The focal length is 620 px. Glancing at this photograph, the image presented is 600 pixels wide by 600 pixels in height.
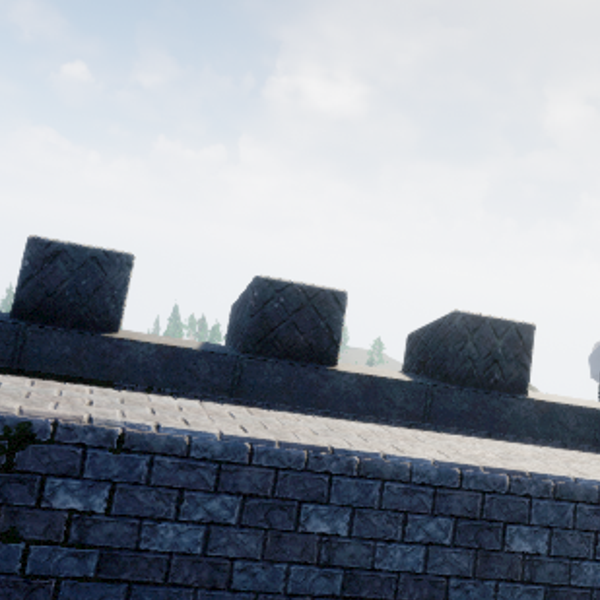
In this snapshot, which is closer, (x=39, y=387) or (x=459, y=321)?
(x=39, y=387)

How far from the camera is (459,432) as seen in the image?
9.13m

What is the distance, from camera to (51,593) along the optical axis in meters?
3.91

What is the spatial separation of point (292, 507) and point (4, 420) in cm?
187

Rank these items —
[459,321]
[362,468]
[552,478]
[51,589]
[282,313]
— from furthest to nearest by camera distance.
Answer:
[459,321], [282,313], [552,478], [362,468], [51,589]

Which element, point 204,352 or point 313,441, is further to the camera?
point 204,352

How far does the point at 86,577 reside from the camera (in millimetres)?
3959

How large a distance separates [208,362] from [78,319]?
5.72 ft

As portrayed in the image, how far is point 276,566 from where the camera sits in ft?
14.1

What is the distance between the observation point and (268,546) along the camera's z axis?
4.26m

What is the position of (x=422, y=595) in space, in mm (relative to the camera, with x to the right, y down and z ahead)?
(782, 1897, 4578)

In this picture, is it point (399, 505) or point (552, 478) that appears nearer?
point (399, 505)

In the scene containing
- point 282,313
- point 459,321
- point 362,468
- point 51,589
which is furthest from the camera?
point 459,321

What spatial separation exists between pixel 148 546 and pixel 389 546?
62.1 inches

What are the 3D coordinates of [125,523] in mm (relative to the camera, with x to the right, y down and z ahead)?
(-1081, 1319, 3997)

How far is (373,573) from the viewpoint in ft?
14.7

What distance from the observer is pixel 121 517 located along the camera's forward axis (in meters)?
3.99

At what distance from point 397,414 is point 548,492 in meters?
4.07

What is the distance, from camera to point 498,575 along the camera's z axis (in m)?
4.73

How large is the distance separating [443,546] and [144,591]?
1981 millimetres

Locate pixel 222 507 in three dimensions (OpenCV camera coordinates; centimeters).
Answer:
(-51, 126, 416)

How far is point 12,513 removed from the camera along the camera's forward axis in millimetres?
3811

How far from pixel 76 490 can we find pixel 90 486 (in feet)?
0.26
